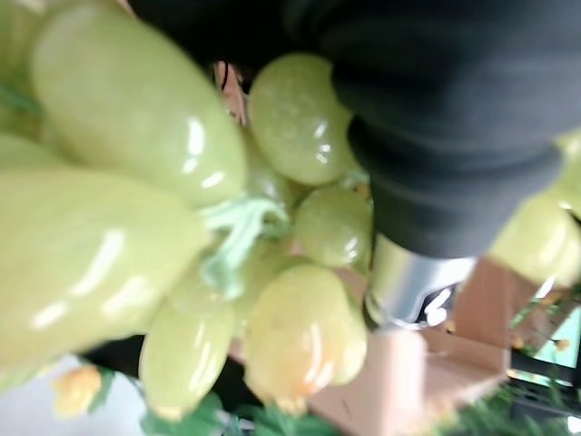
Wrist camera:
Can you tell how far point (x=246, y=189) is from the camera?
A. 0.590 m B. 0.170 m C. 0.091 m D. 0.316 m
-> C
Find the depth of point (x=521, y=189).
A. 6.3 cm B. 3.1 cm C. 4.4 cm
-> A
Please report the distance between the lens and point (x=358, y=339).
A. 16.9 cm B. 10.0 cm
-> B
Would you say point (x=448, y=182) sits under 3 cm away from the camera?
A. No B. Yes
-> A
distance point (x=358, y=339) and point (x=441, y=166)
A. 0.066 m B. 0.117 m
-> A
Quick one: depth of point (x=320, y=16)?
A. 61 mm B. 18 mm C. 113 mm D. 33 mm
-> A
